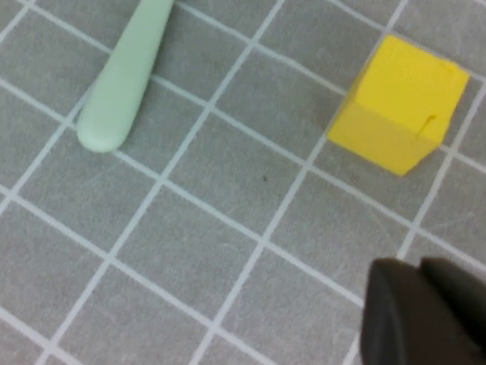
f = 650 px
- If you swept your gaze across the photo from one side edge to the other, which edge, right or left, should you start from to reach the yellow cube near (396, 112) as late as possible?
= left
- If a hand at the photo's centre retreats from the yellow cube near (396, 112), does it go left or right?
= left
